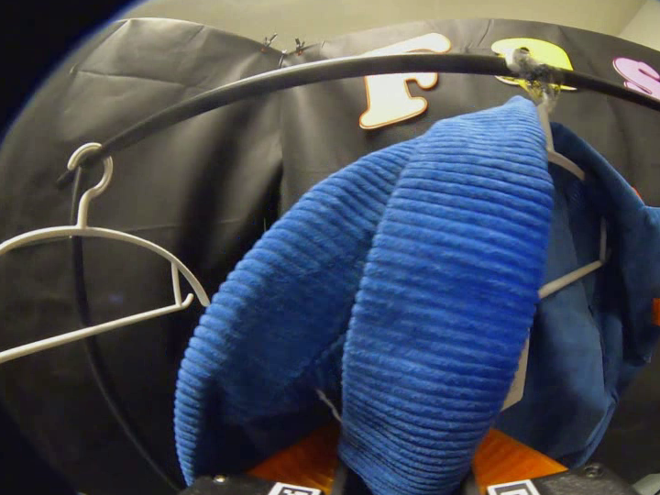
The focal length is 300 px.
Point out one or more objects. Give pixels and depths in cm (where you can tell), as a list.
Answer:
- bare white hanger (76, 290)
- blue ribbed sweater (420, 313): 6.4 cm
- curved black rail (328, 70): 15.1 cm

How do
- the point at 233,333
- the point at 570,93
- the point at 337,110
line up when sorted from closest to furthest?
1. the point at 233,333
2. the point at 570,93
3. the point at 337,110

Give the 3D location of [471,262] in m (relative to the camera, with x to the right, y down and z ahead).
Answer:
(0.032, 0.003, 0.060)

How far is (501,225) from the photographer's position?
2.35 inches

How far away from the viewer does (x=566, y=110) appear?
41.1 cm

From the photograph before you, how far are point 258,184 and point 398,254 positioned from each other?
625 millimetres

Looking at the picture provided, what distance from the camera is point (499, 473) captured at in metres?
0.052

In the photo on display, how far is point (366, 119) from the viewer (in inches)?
24.58

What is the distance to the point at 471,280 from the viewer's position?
0.060m

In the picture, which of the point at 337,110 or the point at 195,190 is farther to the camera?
the point at 337,110

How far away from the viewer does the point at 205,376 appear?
0.079m

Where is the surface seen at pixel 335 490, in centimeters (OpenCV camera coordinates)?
(-0.5, 7.9, 5.8)

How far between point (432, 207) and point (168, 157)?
59.4cm

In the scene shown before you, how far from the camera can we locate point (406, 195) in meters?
0.073

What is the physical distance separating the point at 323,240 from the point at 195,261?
1.694ft

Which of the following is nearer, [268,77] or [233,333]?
[233,333]

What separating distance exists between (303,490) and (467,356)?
6.5 centimetres

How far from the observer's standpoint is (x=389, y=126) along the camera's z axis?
601mm
